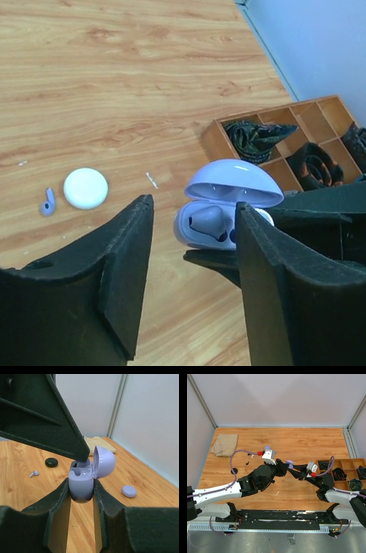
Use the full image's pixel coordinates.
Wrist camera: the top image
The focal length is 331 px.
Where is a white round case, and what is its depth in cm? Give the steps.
Position in the image: (85, 188)
Edge pixels: (63, 189), (108, 189)
Size in the image = 108 - 63 = 45 px
True size ≈ 4.9 cm
Depth = focal length · true size / size in the image = 331 · 4.9 / 45 = 36.0 cm
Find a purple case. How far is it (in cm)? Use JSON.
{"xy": [224, 206], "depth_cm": 15.3}
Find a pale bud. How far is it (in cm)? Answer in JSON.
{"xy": [47, 207], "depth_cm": 35.9}
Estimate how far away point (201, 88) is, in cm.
57.2
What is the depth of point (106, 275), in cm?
7.5
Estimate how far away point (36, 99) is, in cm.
41.9
